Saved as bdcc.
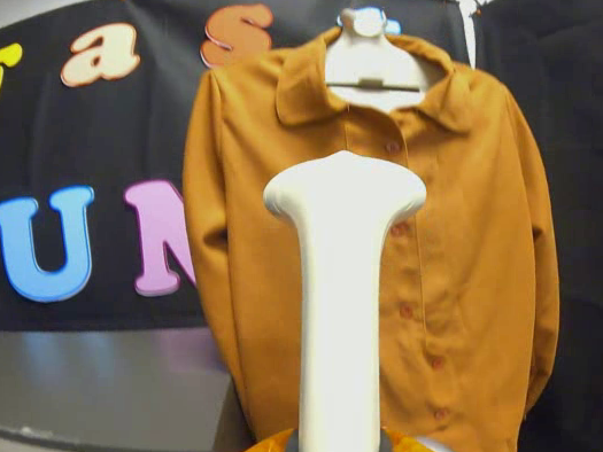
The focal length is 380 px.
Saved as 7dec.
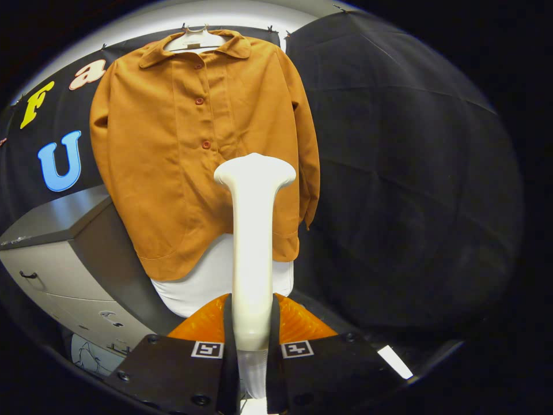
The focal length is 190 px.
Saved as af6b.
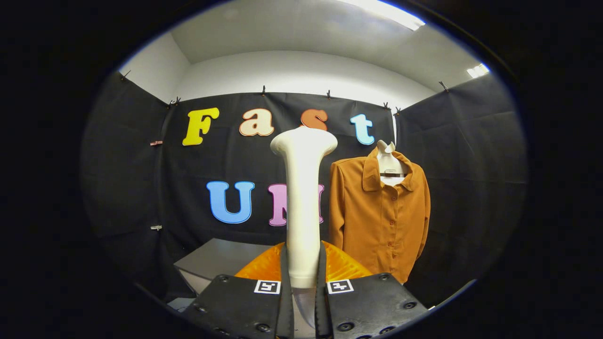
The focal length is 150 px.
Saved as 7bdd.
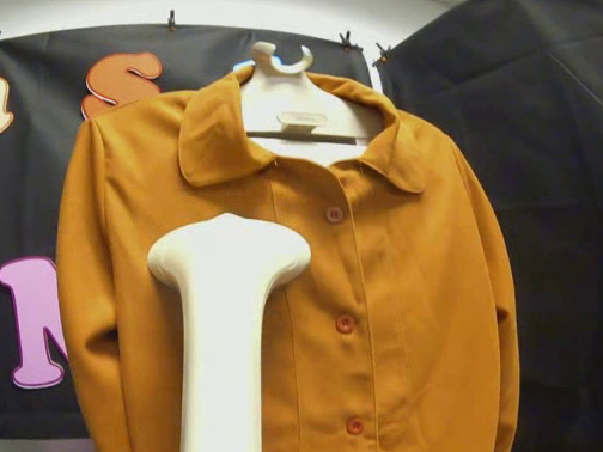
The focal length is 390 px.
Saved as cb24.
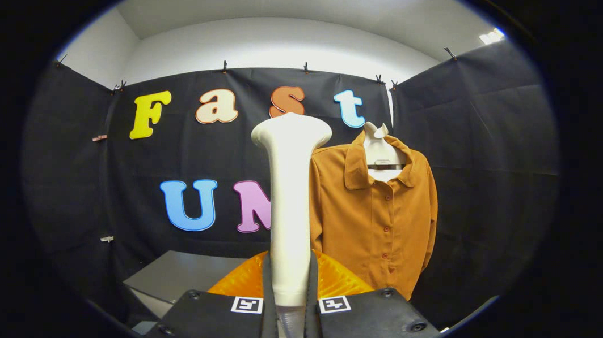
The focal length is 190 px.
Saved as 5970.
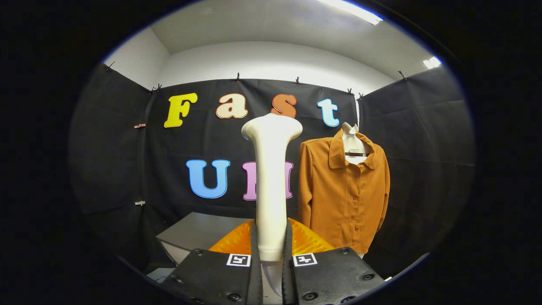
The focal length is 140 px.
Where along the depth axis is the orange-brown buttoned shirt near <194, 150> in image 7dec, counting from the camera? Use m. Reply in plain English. About 0.290 m.
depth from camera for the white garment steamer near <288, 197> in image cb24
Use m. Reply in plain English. It's about 0.130 m away.
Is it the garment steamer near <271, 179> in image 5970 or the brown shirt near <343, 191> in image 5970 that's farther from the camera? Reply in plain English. It's the brown shirt.
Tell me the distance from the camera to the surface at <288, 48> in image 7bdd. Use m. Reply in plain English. 1.119 m.
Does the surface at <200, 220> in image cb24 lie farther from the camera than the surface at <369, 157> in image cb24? yep
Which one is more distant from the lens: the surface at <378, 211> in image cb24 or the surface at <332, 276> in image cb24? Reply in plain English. The surface at <378, 211> in image cb24 is the more distant one.
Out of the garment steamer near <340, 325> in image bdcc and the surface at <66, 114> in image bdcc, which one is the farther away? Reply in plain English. It's the surface at <66, 114> in image bdcc.
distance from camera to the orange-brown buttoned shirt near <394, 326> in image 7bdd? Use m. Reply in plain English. Its depth is about 0.319 m.
